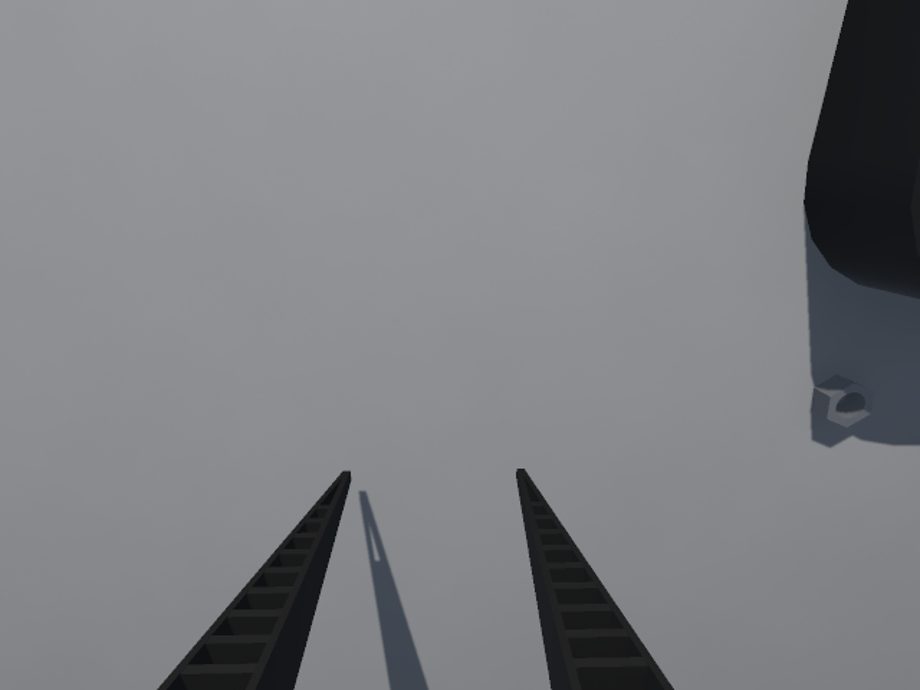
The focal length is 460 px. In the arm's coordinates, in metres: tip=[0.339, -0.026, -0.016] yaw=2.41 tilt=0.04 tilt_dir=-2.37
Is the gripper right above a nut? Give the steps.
Nut: at (848, 406)
Spot straight below the gripper: (434, 460)
Gap right in the picture ≈ 0.161 m
Gap up in the picture ≈ 0.023 m
Picture right, in the arm's axes = (cos(yaw), sin(yaw)) = (cos(2.41), sin(2.41)) = (-0.744, 0.668)
Picture up, in the arm's axes = (-sin(yaw), cos(yaw)) = (-0.668, -0.744)
Move = gap right × picture right + gap up × picture up = 0.161 × (-0.744, 0.668) + 0.023 × (-0.668, -0.744) = (-0.135, 0.090) m
New position = tip + move = (0.339, -0.026) + (-0.135, 0.090) = (0.204, 0.064) m
Distance to move = √((-0.135)² + 0.090²) = 0.162 m
Lined up (within 0.02 m)? 0.162 ≥ 0.02, so no
